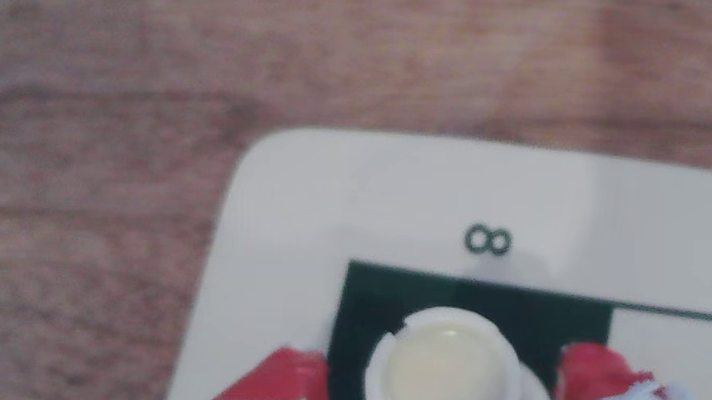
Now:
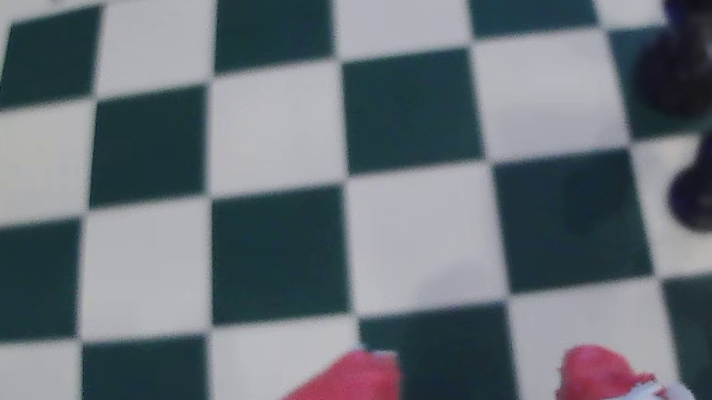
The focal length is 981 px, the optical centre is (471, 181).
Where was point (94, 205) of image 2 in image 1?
out of view
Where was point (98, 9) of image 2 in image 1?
[595, 313]
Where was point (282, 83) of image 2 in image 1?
out of view
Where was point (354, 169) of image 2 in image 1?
out of view
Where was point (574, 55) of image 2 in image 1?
out of view
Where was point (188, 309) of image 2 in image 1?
out of view
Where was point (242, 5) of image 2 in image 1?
out of view
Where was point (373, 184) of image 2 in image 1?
out of view
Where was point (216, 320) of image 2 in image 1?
out of view
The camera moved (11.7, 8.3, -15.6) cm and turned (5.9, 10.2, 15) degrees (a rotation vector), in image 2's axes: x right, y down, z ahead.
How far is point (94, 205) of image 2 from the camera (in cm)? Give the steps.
In image 1: out of view, so can't triangulate
Depth ~ 25.0 cm
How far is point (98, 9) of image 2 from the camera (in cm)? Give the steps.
In image 1: (595, 313)
Lens distortion: too large to triangulate
Depth ~ 28.3 cm
